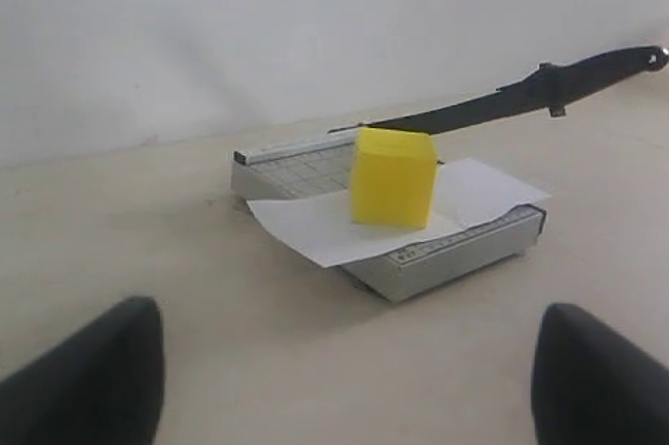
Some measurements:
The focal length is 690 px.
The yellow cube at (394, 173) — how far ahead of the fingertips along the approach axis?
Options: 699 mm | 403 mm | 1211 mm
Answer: 403 mm
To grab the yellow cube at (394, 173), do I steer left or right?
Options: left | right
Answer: right
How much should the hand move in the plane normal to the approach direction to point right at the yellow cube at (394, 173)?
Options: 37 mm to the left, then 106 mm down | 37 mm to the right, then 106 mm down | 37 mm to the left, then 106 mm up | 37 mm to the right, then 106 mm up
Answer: 37 mm to the right, then 106 mm down
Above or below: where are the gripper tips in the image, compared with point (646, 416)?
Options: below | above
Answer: above
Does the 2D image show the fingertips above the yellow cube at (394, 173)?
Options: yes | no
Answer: no
